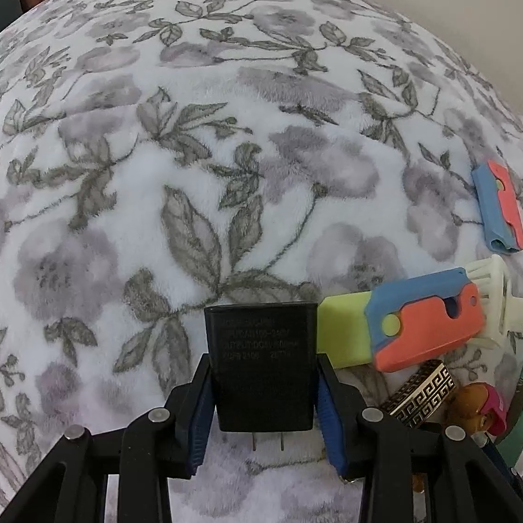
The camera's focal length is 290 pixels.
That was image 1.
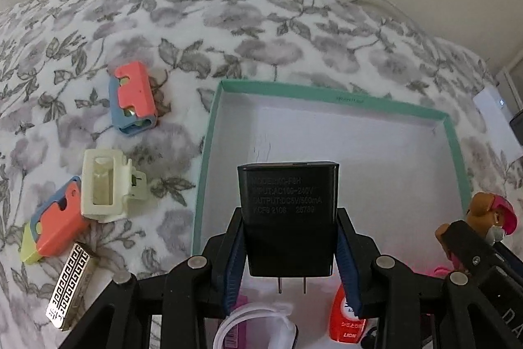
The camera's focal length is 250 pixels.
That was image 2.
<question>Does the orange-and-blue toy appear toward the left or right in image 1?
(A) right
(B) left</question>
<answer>(A) right</answer>
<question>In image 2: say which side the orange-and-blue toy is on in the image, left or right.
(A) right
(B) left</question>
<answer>(B) left</answer>
